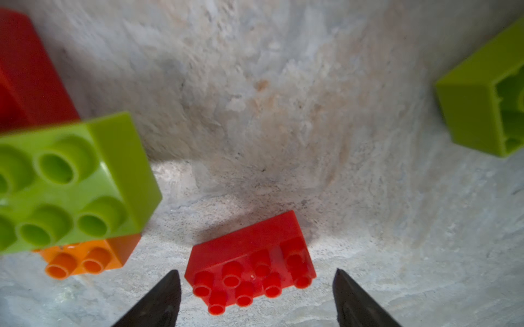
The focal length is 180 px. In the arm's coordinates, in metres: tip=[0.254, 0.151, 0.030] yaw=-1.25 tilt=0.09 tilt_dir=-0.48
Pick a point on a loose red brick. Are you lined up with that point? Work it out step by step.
Loose red brick: at (249, 263)
Where the gripper would land: (255, 277)
Offset right in the image ≈ -0.003 m
Offset up in the image ≈ 0.009 m
Image right, in the arm's axes = (cos(yaw), sin(yaw)) = (cos(-1.25), sin(-1.25)) = (0.315, -0.949)
Image up, in the arm's axes = (-sin(yaw), cos(yaw)) = (0.949, 0.315)
Move = offset right × image right + offset up × image up = -0.003 × (0.315, -0.949) + 0.009 × (0.949, 0.315) = (0.008, 0.006) m
New position = tip + move = (0.254, 0.151) + (0.008, 0.006) = (0.262, 0.157) m
Length of the move = √(0.008² + 0.006²) = 0.010 m
Lined up (within 0.02 m)? 0.010 < 0.02, so yes
